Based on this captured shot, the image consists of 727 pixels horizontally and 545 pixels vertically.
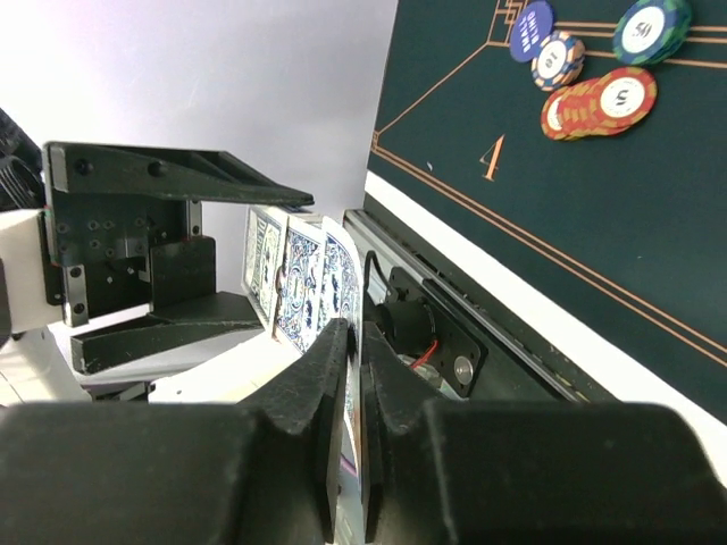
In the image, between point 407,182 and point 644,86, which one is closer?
point 644,86

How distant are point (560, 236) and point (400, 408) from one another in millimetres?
339

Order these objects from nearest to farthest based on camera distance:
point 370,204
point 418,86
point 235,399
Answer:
point 235,399 → point 418,86 → point 370,204

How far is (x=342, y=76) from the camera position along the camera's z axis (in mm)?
640

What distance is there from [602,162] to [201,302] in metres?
0.304

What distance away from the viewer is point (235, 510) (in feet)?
0.104

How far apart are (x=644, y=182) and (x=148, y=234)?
0.324 metres

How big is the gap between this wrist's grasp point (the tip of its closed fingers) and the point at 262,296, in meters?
0.115

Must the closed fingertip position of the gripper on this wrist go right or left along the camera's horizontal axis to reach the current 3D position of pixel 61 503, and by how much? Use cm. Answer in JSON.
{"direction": "left", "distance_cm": 1.7}

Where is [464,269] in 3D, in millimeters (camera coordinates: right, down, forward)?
(112, -1, 489)

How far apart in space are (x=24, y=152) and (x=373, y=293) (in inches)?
18.65

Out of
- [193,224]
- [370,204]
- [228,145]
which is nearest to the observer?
[193,224]

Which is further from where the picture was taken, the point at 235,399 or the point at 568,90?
the point at 235,399

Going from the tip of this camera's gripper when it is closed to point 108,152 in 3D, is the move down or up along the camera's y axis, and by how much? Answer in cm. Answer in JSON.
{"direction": "up", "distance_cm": 7.5}

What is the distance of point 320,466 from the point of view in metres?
0.063

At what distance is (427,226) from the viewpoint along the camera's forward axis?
54.9 centimetres

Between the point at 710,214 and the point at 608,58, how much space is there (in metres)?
0.138

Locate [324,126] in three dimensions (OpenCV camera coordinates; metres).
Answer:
(-0.055, -0.216, 0.667)

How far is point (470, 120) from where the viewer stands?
0.468 m

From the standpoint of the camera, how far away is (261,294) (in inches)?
10.01

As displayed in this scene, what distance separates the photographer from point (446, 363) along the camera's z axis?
50.8cm

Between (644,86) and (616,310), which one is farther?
(616,310)

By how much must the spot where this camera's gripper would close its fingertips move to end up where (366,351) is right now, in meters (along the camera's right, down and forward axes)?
(0.004, 0.001, -0.038)

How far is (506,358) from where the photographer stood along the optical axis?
43.4 centimetres

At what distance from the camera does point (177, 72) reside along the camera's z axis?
0.564 metres

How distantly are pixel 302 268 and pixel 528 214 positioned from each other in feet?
0.890

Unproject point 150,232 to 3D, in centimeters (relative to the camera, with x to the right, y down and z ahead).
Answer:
(-12.7, -2.3, 26.9)
